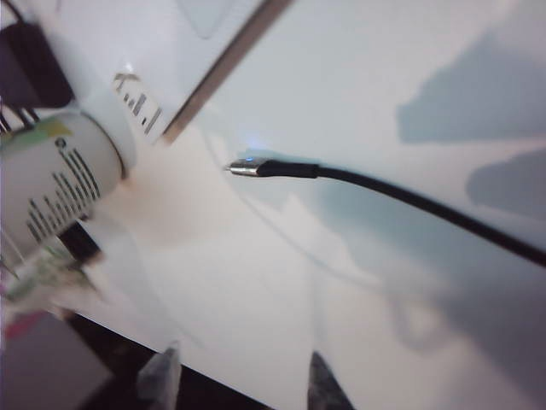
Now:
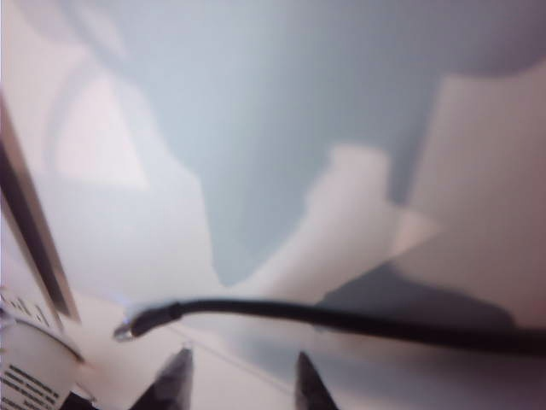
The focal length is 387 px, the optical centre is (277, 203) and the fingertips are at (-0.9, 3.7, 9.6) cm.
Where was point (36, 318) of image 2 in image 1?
[140, 120]
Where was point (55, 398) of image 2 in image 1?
[96, 196]
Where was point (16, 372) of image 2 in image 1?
[77, 158]
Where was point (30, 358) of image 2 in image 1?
[91, 151]
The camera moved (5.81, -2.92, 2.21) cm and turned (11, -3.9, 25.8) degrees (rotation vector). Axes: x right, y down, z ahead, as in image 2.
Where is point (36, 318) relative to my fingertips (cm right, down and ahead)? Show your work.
Same point in image 1: (140, 120)
Lens distortion: small
Without the rotation = (140, 120) rotated by (-11, 3.9, -25.8) degrees = (164, 254)
Parallax in x = 164 - 36 = 128 px
Pixels from centre = 164 - 277 = -113 px
Depth = (focal length * move right - pixels from centre * move ahead) / parallax = (387 * 5.81 - (-113) * 2.21) / 128 = (2248.47 - (-249.73)) / 128 = 2498.2 / 128 = 19.5 cm
Right of the camera = (x - centre x) * depth / focal length = (36 - 277) * 19.5 / 387 = -12.1 cm
Down from the camera = (y - centre y) * depth / focal length = (318 - 203) * 19.5 / 387 = 5.8 cm
From the fingertips = (right, down, depth) - fingertips = (-12.1, 5.8, 19.5) - (-0.9, 3.7, 9.6) = (-11.2, 2.1, 9.9) cm
Between the fingers? no
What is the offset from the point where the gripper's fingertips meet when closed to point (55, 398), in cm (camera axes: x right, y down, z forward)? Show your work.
Same point in image 1: (96, 196)
Lens distortion: small
Without the rotation = (96, 196) rotated by (-11, 3.9, -25.8) degrees = (152, 343)
Parallax in x = 152 - 55 = 97 px
Pixels from centre = 152 - 277 = -125 px
Depth = (focal length * move right - pixels from centre * move ahead) / parallax = (387 * 5.81 - (-125) * 2.21) / 97 = (2248.47 - (-276.25)) / 97 = 2524.72 / 97 = 26.0 cm
Right of the camera = (x - centre x) * depth / focal length = (55 - 277) * 26.0 / 387 = -14.9 cm
Down from the camera = (y - centre y) * depth / focal length = (398 - 203) * 26.0 / 387 = 13.1 cm
From the fingertips = (right, down, depth) - fingertips = (-14.9, 13.1, 26.0) - (-0.9, 3.7, 9.6) = (-14.0, 9.4, 16.4) cm
Between the fingers? no
